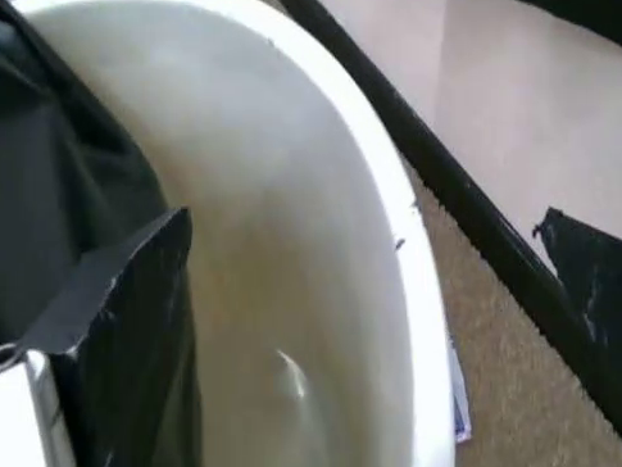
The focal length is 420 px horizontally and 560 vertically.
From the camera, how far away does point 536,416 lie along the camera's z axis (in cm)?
34.7

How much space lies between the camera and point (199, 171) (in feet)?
0.656

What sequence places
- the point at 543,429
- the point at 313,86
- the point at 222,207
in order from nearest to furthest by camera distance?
the point at 313,86 → the point at 222,207 → the point at 543,429

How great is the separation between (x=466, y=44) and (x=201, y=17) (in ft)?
0.702

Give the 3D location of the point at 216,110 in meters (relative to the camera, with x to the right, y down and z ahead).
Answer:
(-0.041, -0.040, 0.180)

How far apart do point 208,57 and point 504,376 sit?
0.322 meters

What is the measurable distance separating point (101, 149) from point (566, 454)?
370mm

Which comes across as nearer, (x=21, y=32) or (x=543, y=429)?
(x=21, y=32)

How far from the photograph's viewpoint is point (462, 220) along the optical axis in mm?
398

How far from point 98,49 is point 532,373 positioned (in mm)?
368

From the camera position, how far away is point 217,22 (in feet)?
0.506

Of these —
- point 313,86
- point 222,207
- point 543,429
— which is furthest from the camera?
point 543,429

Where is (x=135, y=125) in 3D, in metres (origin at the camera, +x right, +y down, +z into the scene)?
(-0.081, -0.038, 0.192)

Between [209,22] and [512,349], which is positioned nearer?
[209,22]

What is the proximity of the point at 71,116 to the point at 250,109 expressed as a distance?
7.2cm

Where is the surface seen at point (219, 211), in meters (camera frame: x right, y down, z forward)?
(-0.046, -0.009, 0.210)

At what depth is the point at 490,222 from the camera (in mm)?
366

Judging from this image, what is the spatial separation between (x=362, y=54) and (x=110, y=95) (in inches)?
11.50

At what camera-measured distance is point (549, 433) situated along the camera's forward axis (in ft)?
1.118

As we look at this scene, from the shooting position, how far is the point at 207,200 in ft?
0.684

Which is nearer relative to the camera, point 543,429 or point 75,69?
point 75,69

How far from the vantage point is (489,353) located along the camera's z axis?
369mm

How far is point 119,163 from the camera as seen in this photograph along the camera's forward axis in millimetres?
172
